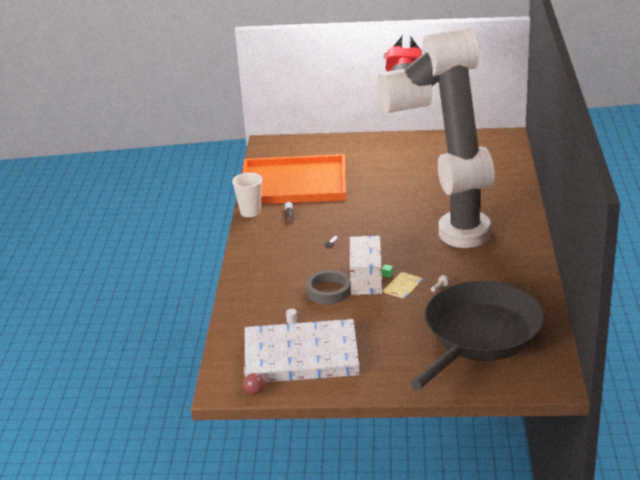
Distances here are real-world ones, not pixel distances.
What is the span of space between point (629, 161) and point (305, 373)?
2713 millimetres

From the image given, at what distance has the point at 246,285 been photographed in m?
2.552

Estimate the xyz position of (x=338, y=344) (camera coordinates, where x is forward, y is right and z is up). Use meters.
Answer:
(2.312, 0.037, -0.209)

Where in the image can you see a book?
(302, 350)

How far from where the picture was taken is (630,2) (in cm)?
476.9

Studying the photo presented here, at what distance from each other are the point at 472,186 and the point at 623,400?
1.146 m

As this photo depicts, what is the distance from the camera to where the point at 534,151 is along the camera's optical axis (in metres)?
2.927

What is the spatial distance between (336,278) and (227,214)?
1.927 meters

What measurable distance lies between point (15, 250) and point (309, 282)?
209.2 cm

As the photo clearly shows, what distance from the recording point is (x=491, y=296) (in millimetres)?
2432

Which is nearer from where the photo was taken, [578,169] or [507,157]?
[578,169]

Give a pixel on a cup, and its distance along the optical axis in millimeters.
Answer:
(248,193), 2758 millimeters

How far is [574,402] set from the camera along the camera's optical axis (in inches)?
85.03

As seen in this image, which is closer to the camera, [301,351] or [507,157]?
[301,351]

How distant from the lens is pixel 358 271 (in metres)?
2.466

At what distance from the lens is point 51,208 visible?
4.532 m

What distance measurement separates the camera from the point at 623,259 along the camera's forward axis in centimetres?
400.3

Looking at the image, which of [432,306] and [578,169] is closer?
[578,169]

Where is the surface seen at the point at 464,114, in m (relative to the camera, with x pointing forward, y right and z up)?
(2.531, 0.317, 0.275)
